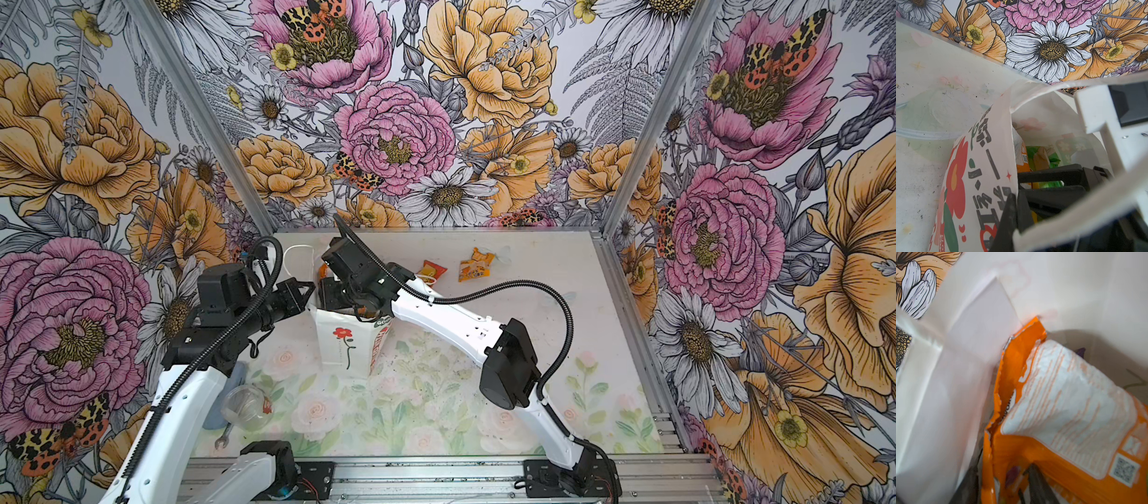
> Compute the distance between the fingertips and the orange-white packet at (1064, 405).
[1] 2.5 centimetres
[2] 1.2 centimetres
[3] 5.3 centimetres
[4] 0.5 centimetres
3
